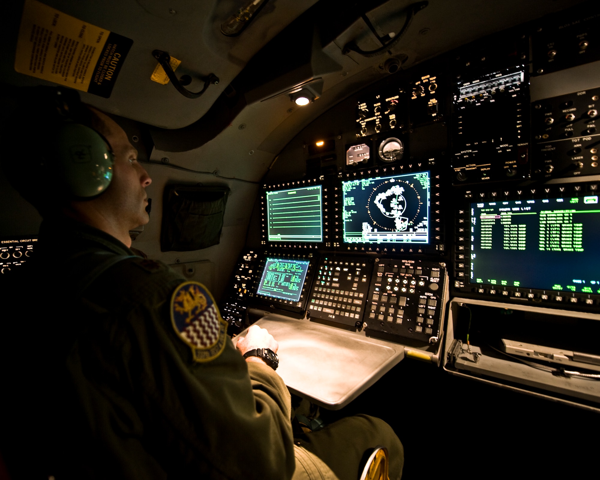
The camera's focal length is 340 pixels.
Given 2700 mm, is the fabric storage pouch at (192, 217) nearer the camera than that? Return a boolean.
true
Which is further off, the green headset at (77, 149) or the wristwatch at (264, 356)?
the wristwatch
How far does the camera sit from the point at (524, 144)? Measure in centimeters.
86.7 cm
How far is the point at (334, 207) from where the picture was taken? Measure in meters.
1.192 m
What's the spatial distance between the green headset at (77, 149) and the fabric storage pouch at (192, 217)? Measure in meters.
0.705 m
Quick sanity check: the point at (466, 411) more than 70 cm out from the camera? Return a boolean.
true
